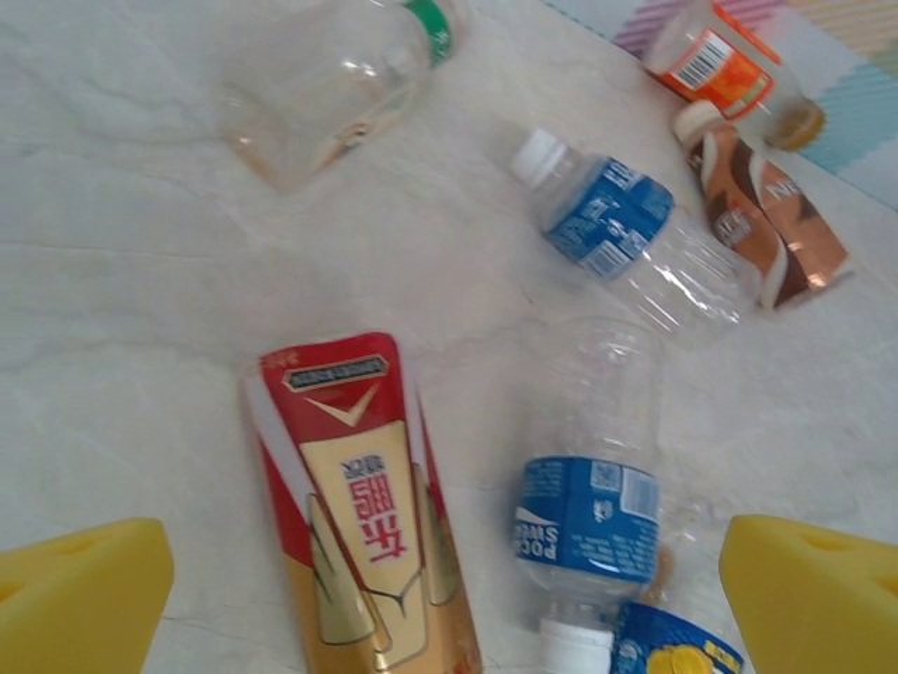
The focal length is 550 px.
1. Sweeping the red bottle seen at (368, 507) away from the blue bottle seen at (590, 521) means moving it which way in the image, left or right?
left
2. The gripper is over the red bottle seen at (368, 507) and must go to the blue bottle seen at (590, 521). Which way across the image should it move, left or right?
right
